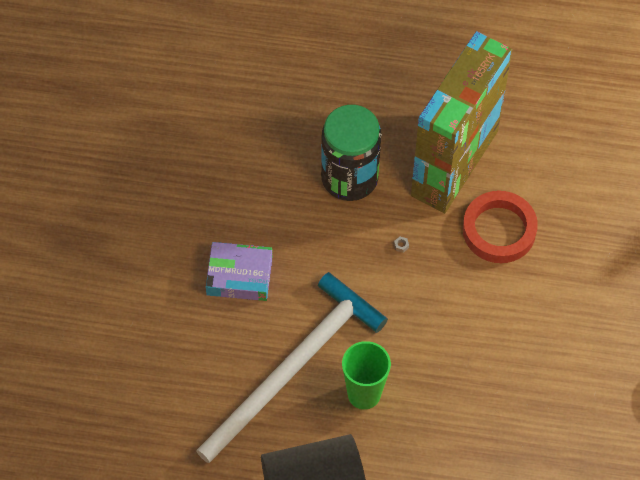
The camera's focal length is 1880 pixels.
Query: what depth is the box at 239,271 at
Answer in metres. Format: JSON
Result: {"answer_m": 2.69}
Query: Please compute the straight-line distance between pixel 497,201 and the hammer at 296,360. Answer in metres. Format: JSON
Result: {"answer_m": 0.39}
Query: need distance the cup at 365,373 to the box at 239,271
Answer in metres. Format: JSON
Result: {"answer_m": 0.24}
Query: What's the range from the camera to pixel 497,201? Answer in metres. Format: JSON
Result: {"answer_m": 2.76}
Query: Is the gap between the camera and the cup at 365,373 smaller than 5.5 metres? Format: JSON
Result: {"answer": true}
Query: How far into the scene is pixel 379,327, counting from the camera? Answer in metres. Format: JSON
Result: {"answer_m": 2.67}
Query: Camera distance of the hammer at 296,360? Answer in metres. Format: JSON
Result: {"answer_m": 2.63}
